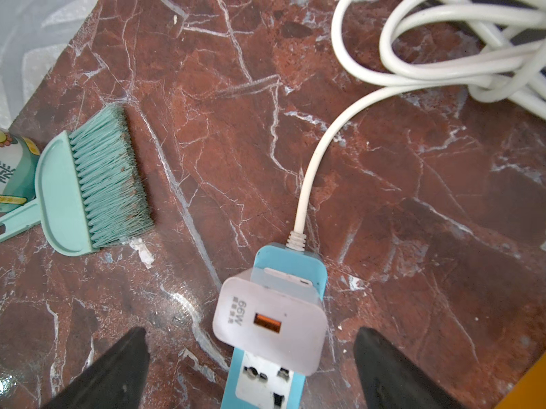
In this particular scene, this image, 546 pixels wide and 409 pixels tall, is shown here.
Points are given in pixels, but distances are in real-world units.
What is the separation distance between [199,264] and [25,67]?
0.303 meters

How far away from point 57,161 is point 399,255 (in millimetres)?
322

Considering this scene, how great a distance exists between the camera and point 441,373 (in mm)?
167

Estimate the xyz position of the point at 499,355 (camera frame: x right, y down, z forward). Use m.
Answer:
(0.147, 0.092, 0.165)

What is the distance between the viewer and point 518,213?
0.564 ft

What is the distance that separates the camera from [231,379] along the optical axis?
0.153 meters

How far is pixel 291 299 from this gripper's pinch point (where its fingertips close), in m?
0.023

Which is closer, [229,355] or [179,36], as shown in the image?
[229,355]

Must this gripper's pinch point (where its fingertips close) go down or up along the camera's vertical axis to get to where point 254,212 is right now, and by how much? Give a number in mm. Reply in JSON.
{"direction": "up", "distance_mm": 45}

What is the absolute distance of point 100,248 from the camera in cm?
20.7

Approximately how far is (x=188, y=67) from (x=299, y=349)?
23.2cm

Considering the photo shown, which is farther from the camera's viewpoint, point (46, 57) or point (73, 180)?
point (46, 57)

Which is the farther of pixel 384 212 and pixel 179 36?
pixel 179 36

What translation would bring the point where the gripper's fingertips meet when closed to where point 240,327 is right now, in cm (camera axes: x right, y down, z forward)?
(-0.7, 0.2, 1.2)

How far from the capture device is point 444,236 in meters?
0.176

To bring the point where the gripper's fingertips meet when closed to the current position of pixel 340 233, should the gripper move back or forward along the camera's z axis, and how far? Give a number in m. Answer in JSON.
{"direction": "forward", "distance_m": 0.089}

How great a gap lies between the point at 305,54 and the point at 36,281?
33.3 centimetres

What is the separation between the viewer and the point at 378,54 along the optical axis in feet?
0.636

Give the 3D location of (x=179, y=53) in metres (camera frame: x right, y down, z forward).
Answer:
(-0.091, -0.137, 0.217)

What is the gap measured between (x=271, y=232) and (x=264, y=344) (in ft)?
0.307

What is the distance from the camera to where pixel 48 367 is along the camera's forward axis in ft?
0.661

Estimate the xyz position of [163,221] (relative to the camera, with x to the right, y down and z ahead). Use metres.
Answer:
(-0.101, 0.014, 0.202)

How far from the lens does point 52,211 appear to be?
0.689 feet

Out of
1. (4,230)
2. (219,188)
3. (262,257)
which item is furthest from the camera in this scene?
(4,230)

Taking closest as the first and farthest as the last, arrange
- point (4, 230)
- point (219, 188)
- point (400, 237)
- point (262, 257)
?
1. point (262, 257)
2. point (400, 237)
3. point (219, 188)
4. point (4, 230)

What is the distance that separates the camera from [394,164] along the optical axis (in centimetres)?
18.4
